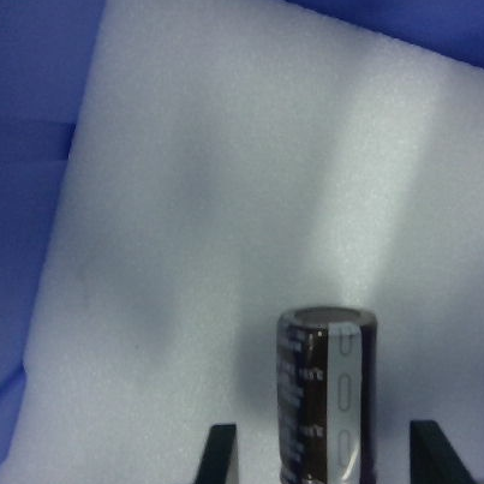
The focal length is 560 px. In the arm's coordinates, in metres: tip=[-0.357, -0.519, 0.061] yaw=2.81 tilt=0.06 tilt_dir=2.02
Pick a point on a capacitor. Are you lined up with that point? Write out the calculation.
Capacitor: at (324, 344)
Going straight down, the gripper lands at: (316, 422)
Gap right in the picture ≈ 0.003 m
Gap up in the picture ≈ 0.025 m
Picture right, in the arm's axes = (cos(yaw), sin(yaw)) = (cos(2.81), sin(2.81)) = (-0.946, 0.326)
Picture up, in the arm's axes = (-sin(yaw), cos(yaw)) = (-0.326, -0.946)
Move = gap right × picture right + gap up × picture up = 0.003 × (-0.946, 0.326) + 0.025 × (-0.326, -0.946) = (-0.011, -0.023) m
Target = tip + move = (-0.357, -0.519) + (-0.011, -0.023) = (-0.368, -0.542) m
Distance to move = √((-0.011)² + (-0.023)²) = 0.025 m
Lined up (within 0.02 m)? 0.025 ≥ 0.02, so no
